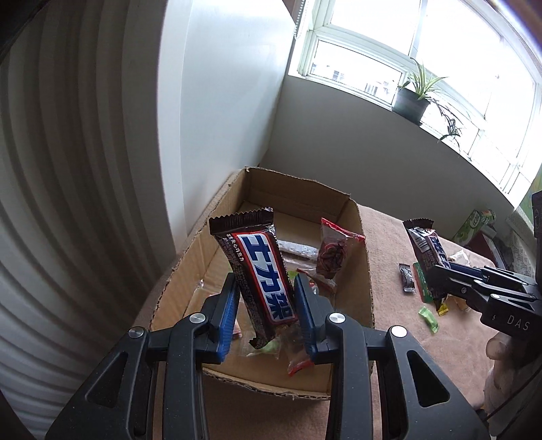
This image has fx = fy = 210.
What's the camera depth reading for the open cardboard box at [363, 265]? Answer: Approximately 7.9 inches.
Between the red packet at [333, 250] and the open cardboard box at [363, 265], how far is it? Answer: Approximately 1.5 inches.
What's the range from the camera to the point at [338, 208]? Answer: Approximately 11.8 inches.
how far is the point at [310, 349] from the point at [119, 252] in real life Answer: Approximately 13.0 inches.
